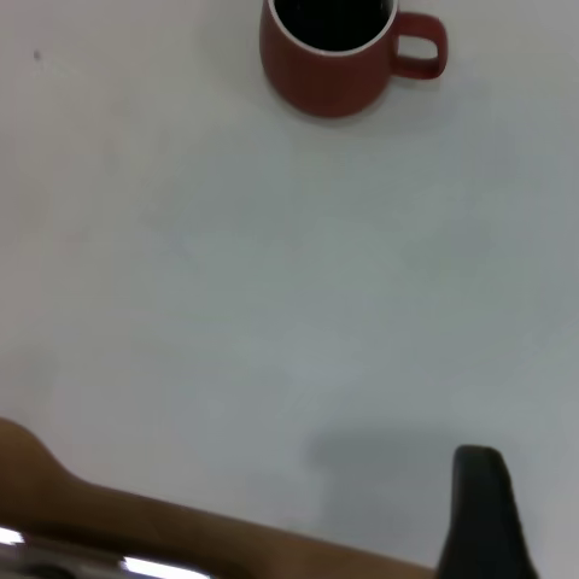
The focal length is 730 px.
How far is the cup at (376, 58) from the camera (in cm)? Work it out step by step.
Real size ≈ 12.8 cm
Edge pixels: (261, 58), (446, 58)
Apparent size = 446 − 261 = 185 px
Depth = focal length × real size / apparent size = 730 × 12.8 / 185 = 50.5 cm
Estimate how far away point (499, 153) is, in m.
0.543
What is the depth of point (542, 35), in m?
0.566
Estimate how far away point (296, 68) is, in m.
0.469
